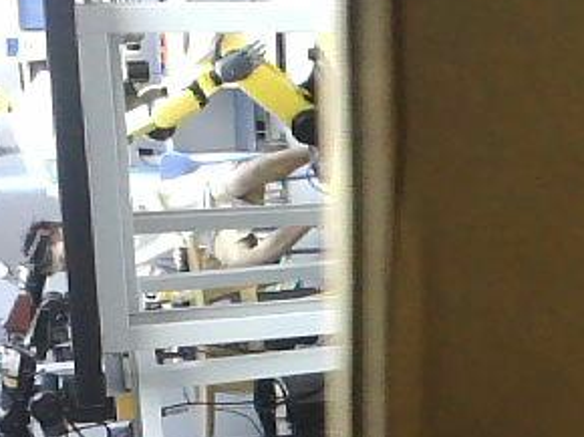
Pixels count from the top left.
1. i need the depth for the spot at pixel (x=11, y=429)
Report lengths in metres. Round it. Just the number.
1.9
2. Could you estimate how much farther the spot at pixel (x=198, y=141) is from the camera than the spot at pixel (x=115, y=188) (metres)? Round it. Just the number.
3.1
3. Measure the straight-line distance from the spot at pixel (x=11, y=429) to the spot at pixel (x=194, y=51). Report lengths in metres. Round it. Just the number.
2.0
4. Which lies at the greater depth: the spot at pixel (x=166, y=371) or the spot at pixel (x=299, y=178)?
spot at pixel (x=299, y=178)
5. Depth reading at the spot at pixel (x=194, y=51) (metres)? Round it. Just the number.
3.6
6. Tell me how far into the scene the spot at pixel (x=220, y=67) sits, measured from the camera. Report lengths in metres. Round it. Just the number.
3.5
